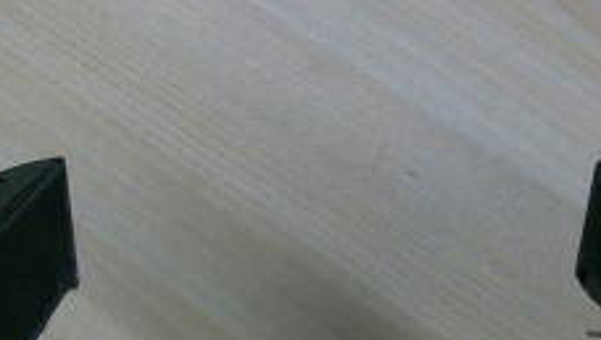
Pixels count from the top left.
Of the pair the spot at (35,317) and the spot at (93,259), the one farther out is the spot at (93,259).
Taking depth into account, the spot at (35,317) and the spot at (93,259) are 7.1 cm apart.
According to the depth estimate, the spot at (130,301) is 14.7 cm from the camera.
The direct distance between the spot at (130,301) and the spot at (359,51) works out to 9.4 cm.
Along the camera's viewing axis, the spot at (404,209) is 15.6 cm out.
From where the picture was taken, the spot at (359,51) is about 16.7 cm away.
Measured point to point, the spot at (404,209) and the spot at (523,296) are 3.7 cm apart.
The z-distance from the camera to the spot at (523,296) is 15.2 cm.
